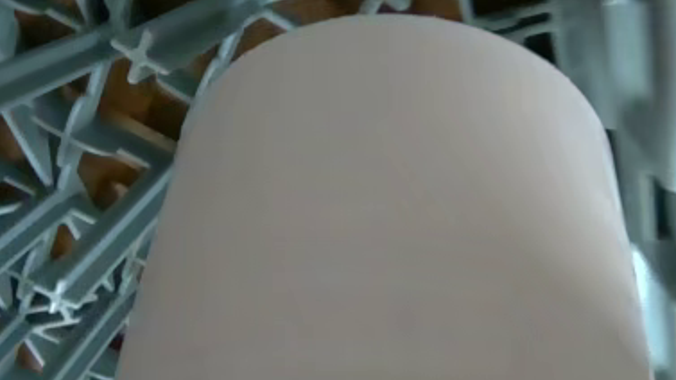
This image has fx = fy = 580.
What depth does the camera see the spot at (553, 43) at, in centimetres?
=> roughly 18.8 centimeters
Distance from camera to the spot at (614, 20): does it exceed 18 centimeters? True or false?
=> false
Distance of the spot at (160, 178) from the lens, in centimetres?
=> roughly 22.4 centimeters
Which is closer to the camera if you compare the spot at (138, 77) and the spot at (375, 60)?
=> the spot at (375, 60)
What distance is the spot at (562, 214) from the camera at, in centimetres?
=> roughly 6.9 centimeters
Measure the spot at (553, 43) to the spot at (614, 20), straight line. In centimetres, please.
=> roughly 5.8 centimeters
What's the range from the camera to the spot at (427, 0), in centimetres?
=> roughly 19.3 centimeters
